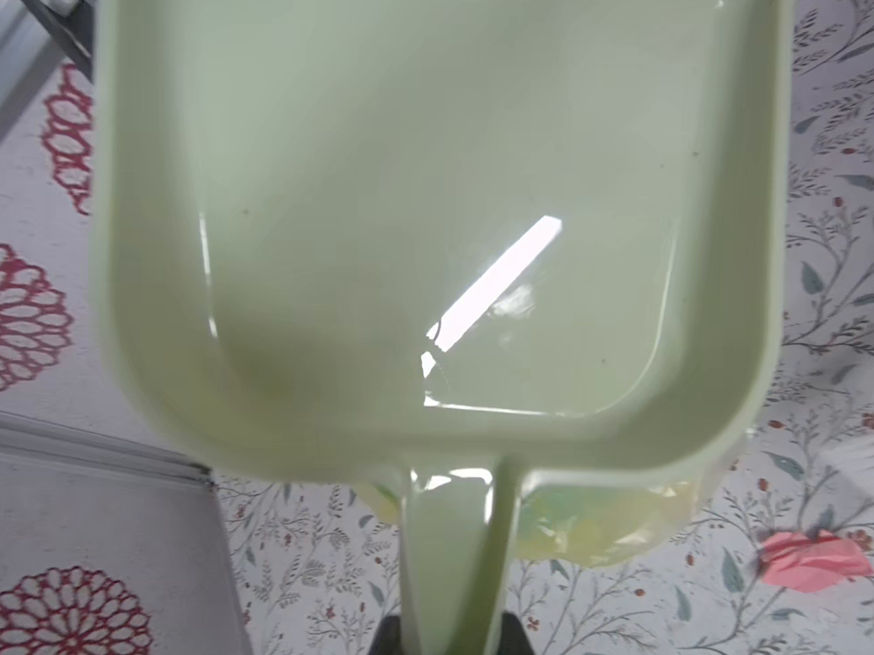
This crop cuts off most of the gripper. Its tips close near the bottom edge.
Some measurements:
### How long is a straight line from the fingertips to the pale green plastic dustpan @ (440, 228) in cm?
The pale green plastic dustpan @ (440, 228) is 8.0 centimetres away.

